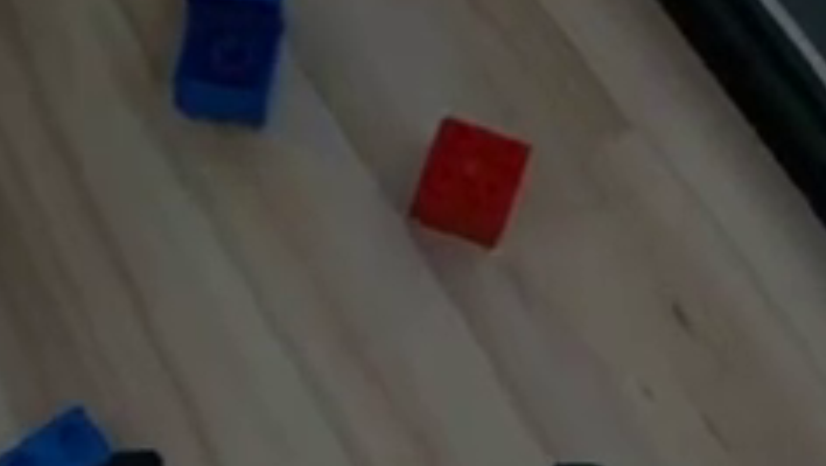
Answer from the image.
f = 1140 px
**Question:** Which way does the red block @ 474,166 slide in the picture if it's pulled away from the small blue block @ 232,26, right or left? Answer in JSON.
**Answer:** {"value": "right"}

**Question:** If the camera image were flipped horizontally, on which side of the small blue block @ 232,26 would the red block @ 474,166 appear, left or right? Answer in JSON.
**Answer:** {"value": "left"}

